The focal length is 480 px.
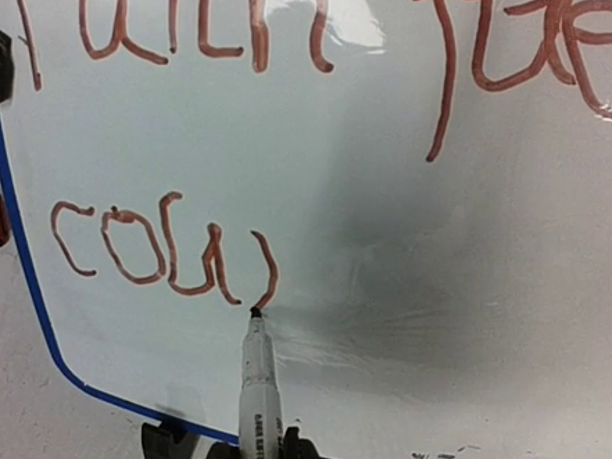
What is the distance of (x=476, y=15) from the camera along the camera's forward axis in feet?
0.290

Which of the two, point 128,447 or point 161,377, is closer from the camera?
point 161,377

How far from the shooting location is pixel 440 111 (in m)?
0.101

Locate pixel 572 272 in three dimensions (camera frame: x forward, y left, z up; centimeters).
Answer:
(11.2, -7.0, -1.1)

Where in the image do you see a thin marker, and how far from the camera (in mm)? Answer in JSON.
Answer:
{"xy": [257, 394], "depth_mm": 107}

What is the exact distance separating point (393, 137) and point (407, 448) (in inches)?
4.54

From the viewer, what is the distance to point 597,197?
101 millimetres

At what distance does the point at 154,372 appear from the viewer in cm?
17.0

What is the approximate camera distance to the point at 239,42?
0.102 m

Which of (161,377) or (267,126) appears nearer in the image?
(267,126)

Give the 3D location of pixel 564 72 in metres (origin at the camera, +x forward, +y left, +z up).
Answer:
(0.089, -0.056, 0.033)

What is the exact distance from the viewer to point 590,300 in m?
0.115

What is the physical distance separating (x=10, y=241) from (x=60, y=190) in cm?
16.5

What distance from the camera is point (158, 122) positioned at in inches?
4.61

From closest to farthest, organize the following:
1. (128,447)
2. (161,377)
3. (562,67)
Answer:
1. (562,67)
2. (161,377)
3. (128,447)

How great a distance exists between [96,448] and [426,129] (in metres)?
0.207

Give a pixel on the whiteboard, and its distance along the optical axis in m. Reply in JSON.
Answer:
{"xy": [464, 305], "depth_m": 0.125}

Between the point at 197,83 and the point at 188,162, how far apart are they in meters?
0.022

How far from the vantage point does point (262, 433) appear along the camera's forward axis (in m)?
0.096
